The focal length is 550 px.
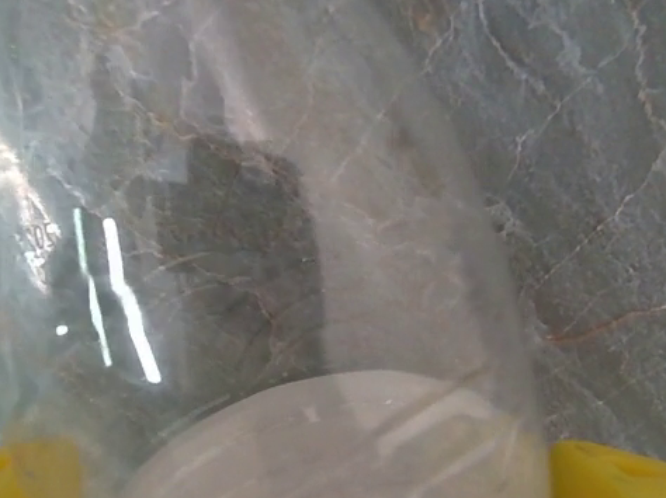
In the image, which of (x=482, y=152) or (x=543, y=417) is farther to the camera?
(x=543, y=417)

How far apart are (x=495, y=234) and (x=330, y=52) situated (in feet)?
0.143

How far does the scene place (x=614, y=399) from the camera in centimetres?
11.6

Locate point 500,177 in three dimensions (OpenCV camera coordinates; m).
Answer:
(0.029, -0.012, 0.097)

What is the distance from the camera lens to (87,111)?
88 mm

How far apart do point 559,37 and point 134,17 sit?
6.8 centimetres

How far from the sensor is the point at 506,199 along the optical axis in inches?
3.90

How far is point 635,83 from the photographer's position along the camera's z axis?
0.094 meters

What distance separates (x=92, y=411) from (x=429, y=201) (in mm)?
76

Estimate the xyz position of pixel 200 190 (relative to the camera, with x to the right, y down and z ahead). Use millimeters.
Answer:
(-23, -10, 94)

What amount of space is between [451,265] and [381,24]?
0.044 meters

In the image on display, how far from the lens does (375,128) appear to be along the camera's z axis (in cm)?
9.3

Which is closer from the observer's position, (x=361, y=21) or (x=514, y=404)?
(x=361, y=21)

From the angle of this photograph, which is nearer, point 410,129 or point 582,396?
point 410,129

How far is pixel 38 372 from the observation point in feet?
0.336

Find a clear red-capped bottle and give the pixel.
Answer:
(260,209)

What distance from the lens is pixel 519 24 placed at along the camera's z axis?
89 millimetres

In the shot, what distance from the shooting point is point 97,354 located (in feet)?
0.336
